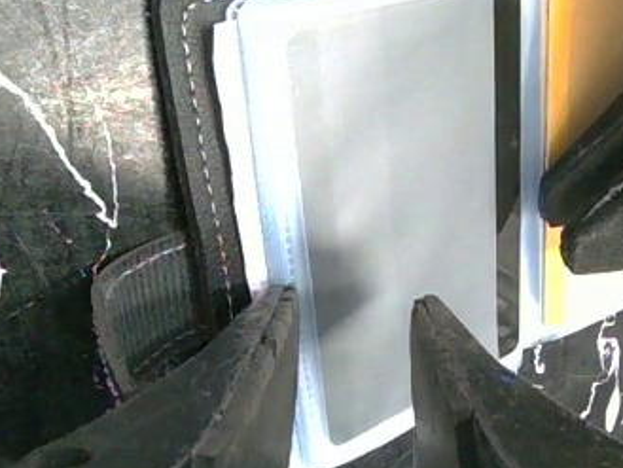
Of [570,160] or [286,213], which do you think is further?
[570,160]

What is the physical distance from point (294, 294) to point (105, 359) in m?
0.033

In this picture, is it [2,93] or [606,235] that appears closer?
[2,93]

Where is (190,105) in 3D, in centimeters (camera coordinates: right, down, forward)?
(-1.9, -2.1, 13.3)

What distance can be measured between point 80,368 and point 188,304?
2.1 cm

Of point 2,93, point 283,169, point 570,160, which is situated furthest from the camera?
point 570,160

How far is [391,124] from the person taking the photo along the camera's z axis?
149 millimetres

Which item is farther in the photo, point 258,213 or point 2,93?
point 258,213

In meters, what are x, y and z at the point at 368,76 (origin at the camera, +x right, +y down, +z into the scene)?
(0.010, -0.028, 0.143)

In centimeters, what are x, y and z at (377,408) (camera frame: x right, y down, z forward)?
(1.4, 3.6, 17.1)

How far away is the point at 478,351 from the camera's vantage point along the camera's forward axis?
0.360ft

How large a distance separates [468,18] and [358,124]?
0.101 ft

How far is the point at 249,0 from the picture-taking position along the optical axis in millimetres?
130

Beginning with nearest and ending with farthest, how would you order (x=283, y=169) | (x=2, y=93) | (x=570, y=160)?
(x=2, y=93) < (x=283, y=169) < (x=570, y=160)

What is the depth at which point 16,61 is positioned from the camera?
0.387ft

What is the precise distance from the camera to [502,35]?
15.8cm

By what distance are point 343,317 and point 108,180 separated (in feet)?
0.172

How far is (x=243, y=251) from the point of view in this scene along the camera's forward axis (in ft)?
0.470

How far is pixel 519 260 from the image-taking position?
18.1 cm

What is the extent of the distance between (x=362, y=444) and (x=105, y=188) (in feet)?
0.256

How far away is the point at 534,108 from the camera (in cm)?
16.9

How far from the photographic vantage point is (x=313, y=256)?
14.9cm
